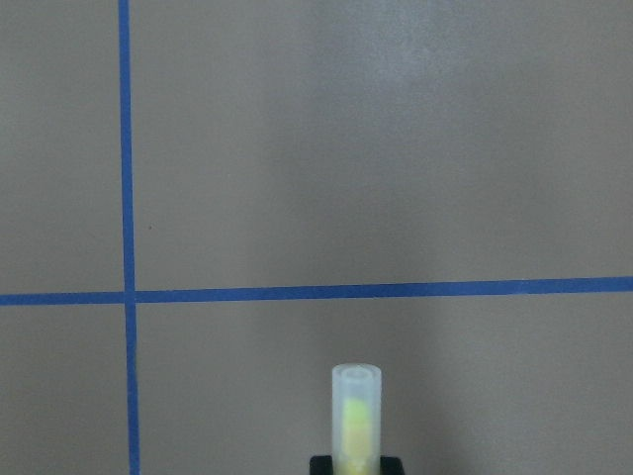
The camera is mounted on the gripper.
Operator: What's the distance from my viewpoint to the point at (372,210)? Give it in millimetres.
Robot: 344 mm
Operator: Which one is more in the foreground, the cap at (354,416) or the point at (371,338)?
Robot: the cap at (354,416)
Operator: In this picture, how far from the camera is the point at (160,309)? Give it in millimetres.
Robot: 376 mm
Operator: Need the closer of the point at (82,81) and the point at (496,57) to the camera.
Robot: the point at (496,57)
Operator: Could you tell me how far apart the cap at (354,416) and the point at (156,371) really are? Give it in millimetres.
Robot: 271 mm
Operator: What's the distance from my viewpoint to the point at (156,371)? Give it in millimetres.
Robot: 376 mm
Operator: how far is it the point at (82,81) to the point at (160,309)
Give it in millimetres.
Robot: 208 mm
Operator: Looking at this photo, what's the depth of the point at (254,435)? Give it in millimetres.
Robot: 359 mm
